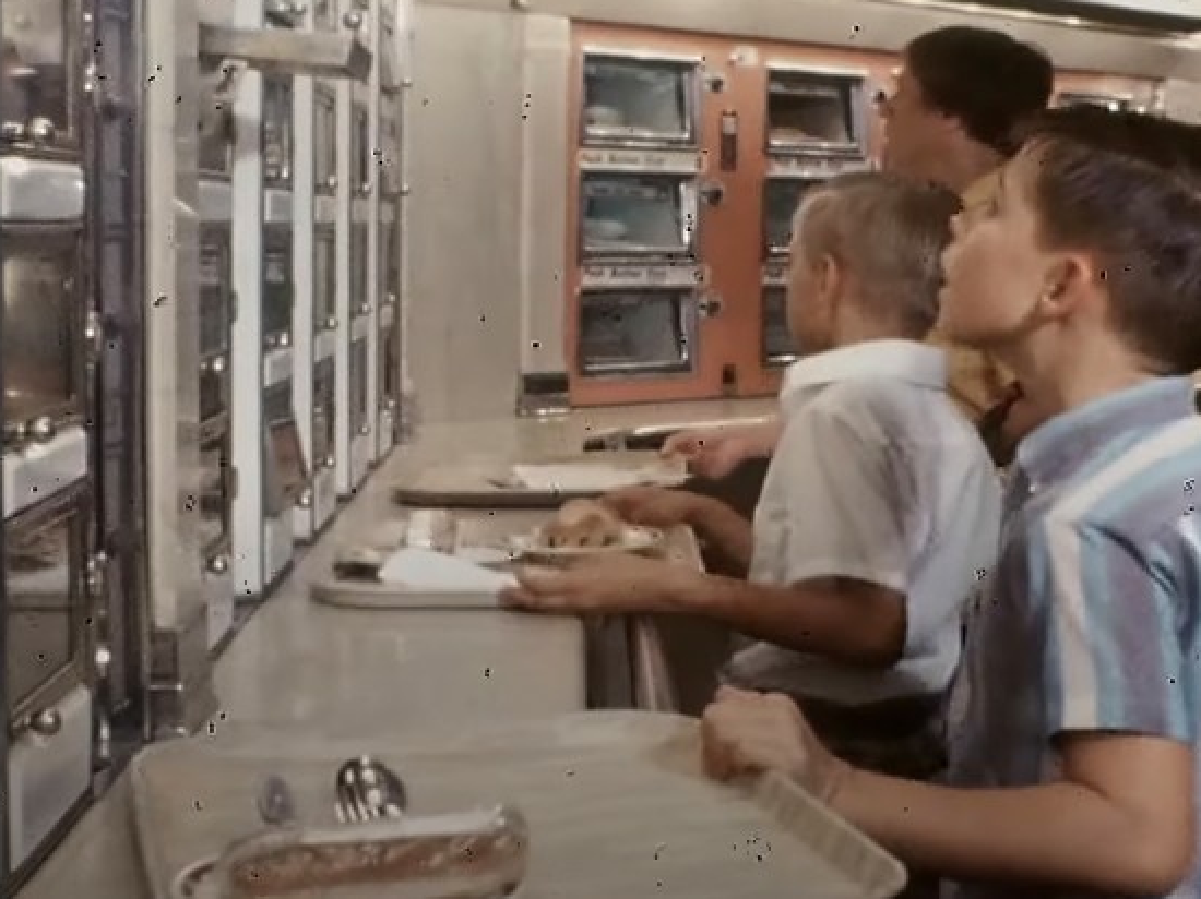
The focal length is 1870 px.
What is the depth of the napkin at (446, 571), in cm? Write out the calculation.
Opposite edges: (377, 570), (517, 582)
Real size ~ 15.8 cm
Size in the image = sqrt((517 - 377)**2 + (582 - 570)**2) = 141 px
Depth = focal length * real size / size in the image = 1870 * 15.8 / 141 = 209.5 cm
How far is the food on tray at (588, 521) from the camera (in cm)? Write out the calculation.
Opposite edges: (541, 530), (625, 525)
Real size ~ 10.2 cm
Size in the image = sqrt((625 - 541)**2 + (530 - 525)**2) = 84 px
Depth = focal length * real size / size in the image = 1870 * 10.2 / 84 = 227.1 cm
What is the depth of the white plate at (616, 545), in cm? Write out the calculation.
Opposite edges: (515, 546), (662, 544)
Real size ~ 17.8 cm
Size in the image = sqrt((662 - 515)**2 + (546 - 544)**2) = 147 px
Depth = focal length * real size / size in the image = 1870 * 17.8 / 147 = 226.4 cm
